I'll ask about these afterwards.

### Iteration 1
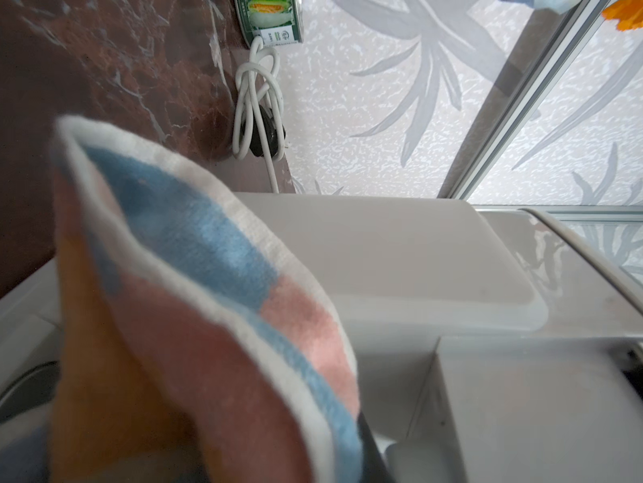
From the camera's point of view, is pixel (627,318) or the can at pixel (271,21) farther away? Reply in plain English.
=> It's the can at pixel (271,21).

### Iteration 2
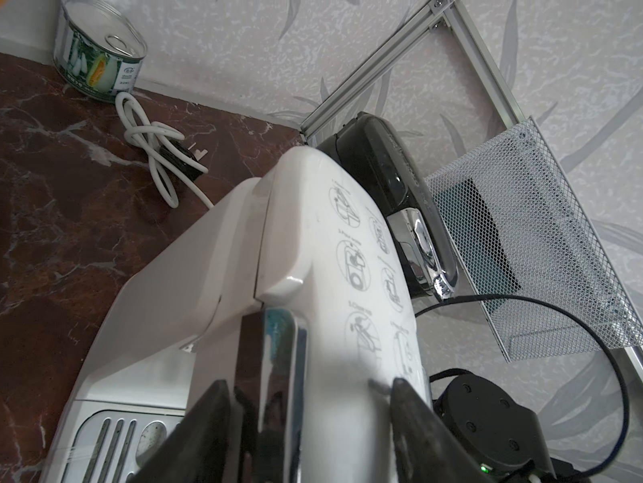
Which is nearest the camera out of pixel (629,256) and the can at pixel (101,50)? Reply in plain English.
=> The can at pixel (101,50) is closest.
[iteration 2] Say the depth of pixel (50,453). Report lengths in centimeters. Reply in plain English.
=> I'd say 18.0 centimetres.
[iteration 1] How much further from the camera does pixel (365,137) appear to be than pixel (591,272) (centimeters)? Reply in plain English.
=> Close to 41.7 centimetres.
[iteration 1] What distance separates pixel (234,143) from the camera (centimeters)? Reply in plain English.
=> It's roughly 27.2 centimetres from the lens.
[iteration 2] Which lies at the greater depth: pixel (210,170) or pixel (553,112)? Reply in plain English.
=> The more distant is pixel (553,112).
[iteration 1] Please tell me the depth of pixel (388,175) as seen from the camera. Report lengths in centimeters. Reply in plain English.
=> Close to 63.7 centimetres.
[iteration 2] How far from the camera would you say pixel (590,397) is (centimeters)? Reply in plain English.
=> That's 53.8 centimetres.
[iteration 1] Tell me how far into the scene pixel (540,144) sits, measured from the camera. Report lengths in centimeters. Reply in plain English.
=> 52.9 centimetres from the camera.
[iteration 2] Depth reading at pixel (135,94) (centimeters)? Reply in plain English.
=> Pixel (135,94) sits about 34.3 centimetres away.
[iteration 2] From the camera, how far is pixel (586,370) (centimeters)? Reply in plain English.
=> 53.4 centimetres, roughly.
